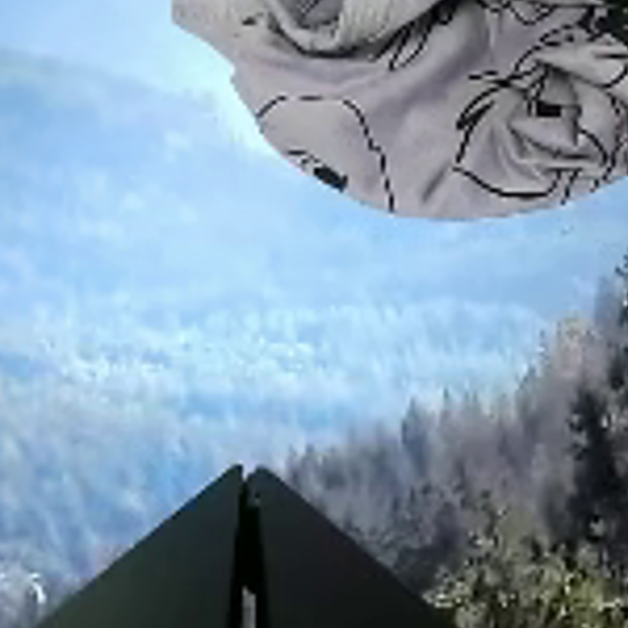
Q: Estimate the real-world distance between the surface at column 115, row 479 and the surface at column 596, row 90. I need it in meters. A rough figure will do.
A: 0.29
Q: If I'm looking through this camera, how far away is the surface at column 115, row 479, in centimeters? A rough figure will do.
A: 45
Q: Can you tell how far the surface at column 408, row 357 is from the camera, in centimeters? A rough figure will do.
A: 47
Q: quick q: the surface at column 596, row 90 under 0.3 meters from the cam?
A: no
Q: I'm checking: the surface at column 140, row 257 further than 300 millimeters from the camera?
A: yes
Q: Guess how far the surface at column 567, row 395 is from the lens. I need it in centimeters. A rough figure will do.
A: 46
